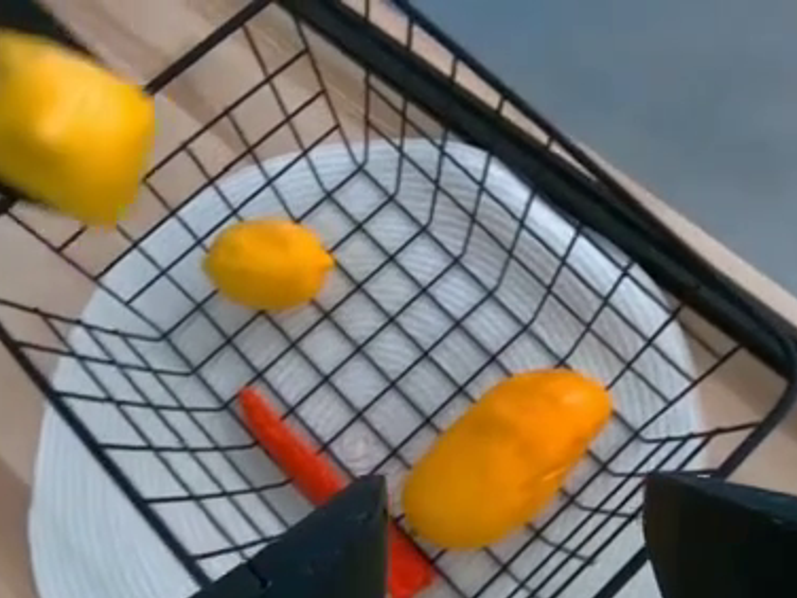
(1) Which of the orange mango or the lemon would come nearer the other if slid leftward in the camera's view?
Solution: the orange mango
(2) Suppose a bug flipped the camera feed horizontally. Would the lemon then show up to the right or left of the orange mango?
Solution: right
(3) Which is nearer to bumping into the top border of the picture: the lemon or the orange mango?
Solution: the lemon
